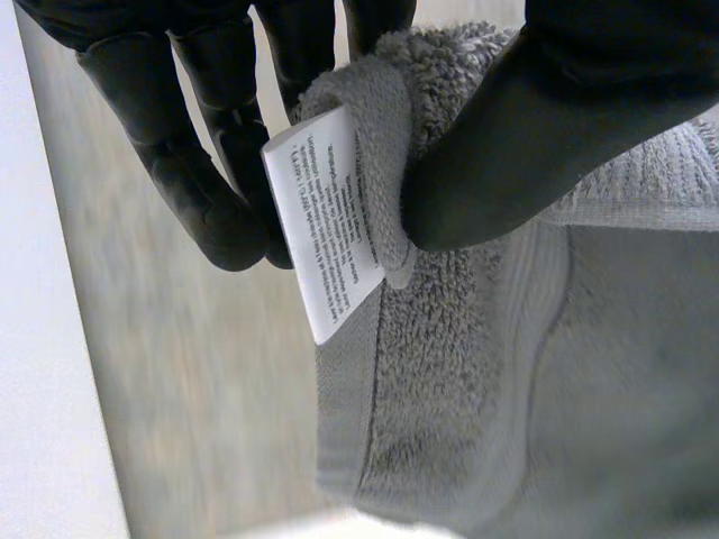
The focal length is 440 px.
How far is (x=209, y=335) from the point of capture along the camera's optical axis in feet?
1.746

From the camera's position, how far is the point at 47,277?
1.549 ft

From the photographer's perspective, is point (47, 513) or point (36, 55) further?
point (36, 55)

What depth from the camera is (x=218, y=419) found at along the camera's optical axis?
0.530 metres

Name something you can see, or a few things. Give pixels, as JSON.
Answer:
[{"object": "care label", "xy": [326, 225]}, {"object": "towel", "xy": [448, 370]}]

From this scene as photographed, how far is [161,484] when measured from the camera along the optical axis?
522 millimetres

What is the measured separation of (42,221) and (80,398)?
20.0 cm

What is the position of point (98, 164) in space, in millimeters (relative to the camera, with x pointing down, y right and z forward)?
(-132, -318, 530)

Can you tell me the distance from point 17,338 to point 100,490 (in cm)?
18.8

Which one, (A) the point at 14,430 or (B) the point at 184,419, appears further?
(B) the point at 184,419

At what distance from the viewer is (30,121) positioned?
507 millimetres

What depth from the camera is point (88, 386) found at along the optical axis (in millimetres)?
493

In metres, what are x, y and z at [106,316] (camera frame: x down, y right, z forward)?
(0.052, -0.305, 0.524)

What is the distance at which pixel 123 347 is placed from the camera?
524 millimetres

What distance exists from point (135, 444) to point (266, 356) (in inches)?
7.30

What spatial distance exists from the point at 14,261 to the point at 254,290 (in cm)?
24.0

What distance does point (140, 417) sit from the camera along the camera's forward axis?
52.3 cm
